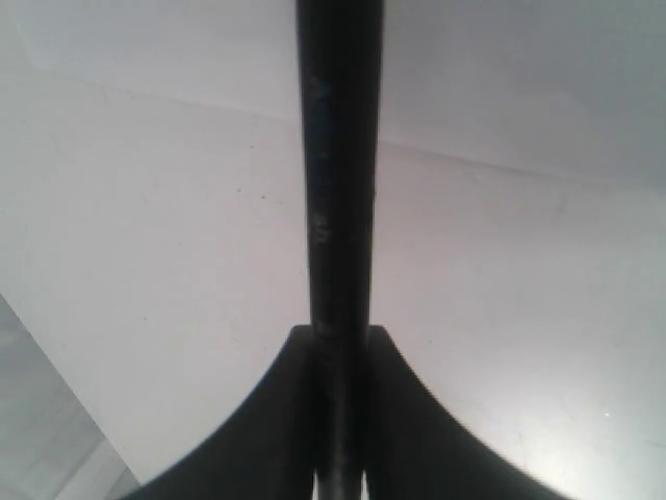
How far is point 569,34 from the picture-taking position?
0.289ft

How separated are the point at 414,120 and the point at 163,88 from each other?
2.94 inches

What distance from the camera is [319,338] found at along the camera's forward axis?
0.103 m

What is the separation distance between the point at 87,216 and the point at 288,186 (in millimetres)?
108

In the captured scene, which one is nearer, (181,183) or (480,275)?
(480,275)

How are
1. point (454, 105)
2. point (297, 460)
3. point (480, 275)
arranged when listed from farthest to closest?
point (480, 275), point (454, 105), point (297, 460)

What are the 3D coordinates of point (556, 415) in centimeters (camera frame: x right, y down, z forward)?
(6.3, 5.3, 14.5)

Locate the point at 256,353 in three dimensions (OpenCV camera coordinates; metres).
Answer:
(-0.031, 0.052, 0.210)

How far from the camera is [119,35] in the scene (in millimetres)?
142

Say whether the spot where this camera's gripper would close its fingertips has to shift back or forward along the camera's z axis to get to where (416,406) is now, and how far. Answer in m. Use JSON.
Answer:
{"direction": "back", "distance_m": 0.038}

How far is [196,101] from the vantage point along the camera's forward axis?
0.142 metres

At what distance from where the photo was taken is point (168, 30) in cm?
13.2

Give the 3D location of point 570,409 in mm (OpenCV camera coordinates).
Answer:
(65, 50, 141)

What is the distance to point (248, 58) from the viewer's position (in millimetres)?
124

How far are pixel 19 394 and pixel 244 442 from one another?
0.434 meters

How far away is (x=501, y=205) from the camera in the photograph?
114 millimetres

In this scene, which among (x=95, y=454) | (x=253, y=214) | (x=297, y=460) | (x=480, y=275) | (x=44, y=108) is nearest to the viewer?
(x=297, y=460)

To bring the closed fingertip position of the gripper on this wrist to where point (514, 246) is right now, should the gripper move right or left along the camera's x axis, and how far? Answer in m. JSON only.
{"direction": "right", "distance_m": 0.040}

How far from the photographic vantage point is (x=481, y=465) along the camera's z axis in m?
0.066

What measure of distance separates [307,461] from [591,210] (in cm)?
7.5

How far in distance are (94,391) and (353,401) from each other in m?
0.320

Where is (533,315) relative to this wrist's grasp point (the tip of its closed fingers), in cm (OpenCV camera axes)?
(4.8, -1.0, 0.8)

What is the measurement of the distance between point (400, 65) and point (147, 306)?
0.571ft

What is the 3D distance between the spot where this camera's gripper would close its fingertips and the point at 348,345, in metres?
0.021

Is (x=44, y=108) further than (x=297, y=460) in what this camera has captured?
Yes

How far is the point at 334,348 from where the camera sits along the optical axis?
3.91 inches

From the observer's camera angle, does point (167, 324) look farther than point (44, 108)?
Yes
